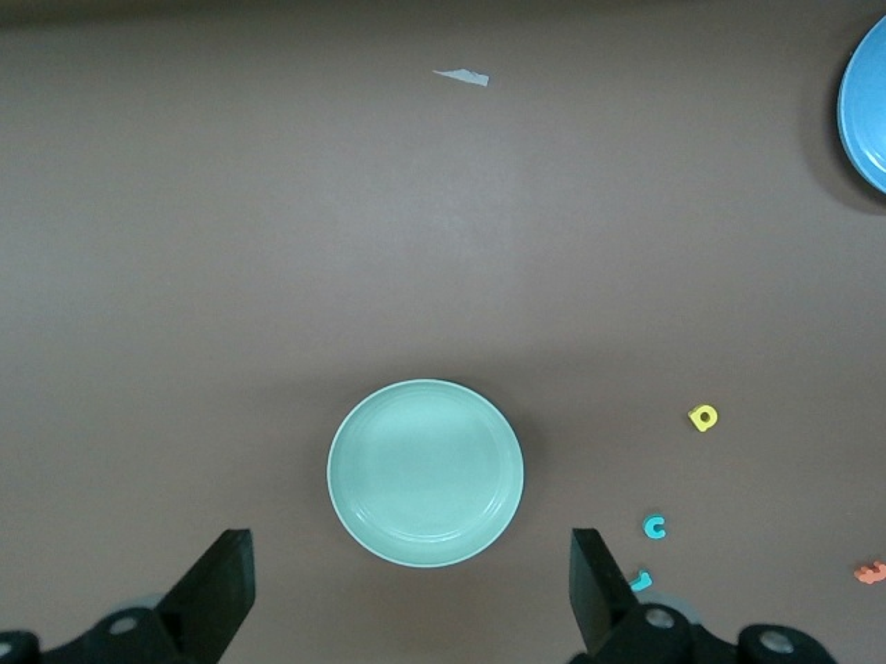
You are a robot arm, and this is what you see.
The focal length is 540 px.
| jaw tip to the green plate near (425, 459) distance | 40.0 cm |
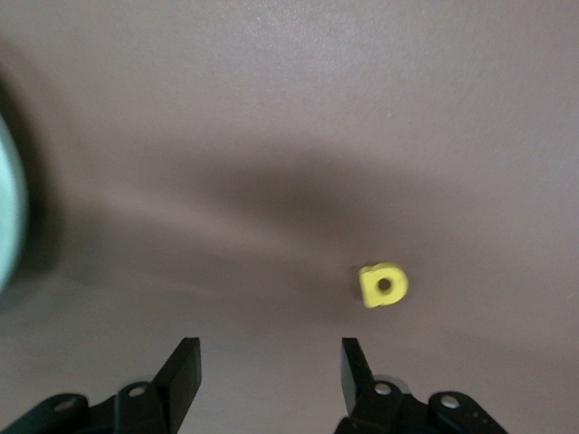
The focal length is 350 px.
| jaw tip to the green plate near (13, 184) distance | 15.0 cm |
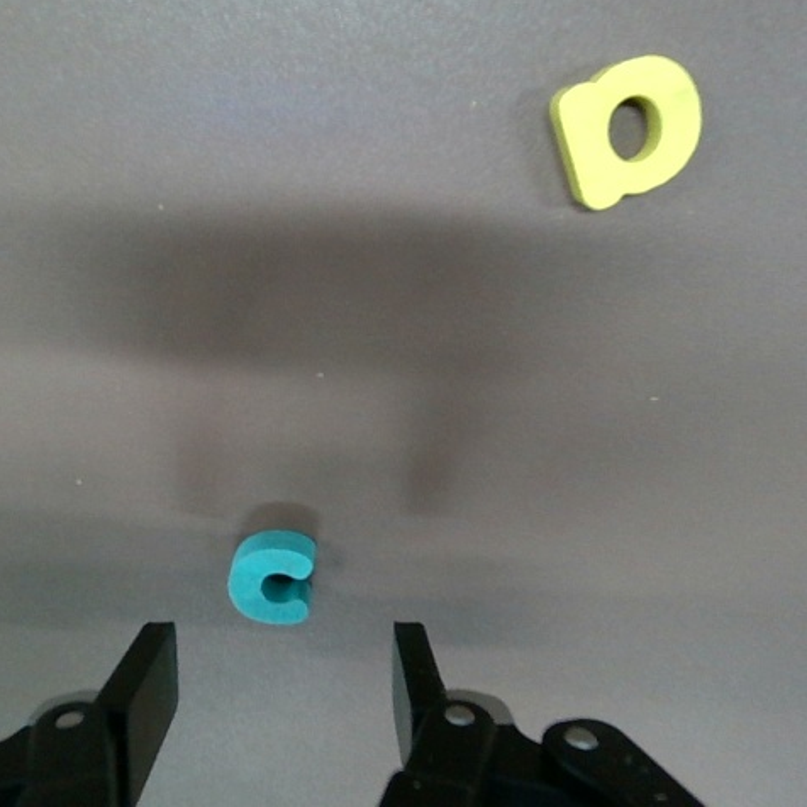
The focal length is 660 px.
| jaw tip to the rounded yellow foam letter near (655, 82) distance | 14.9 cm |
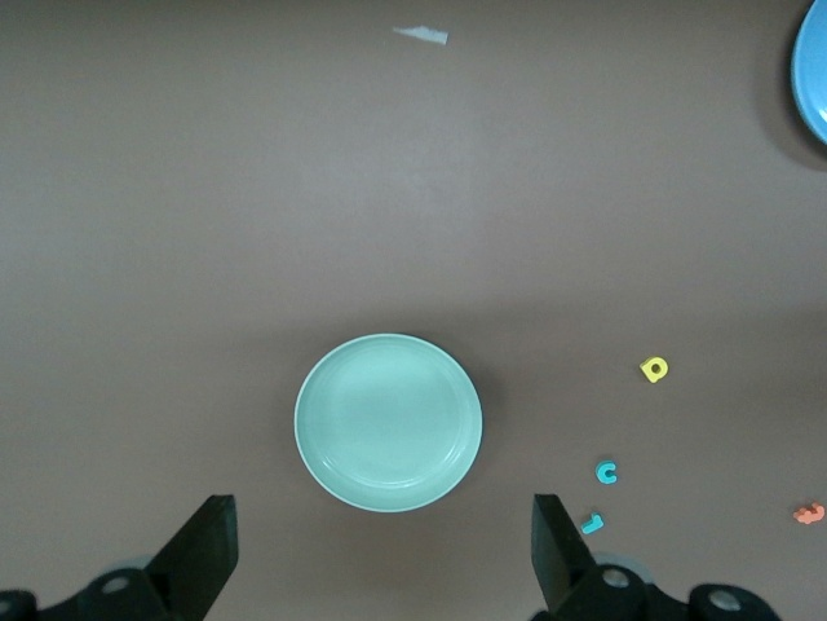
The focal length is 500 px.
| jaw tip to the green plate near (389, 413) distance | 38.5 cm |
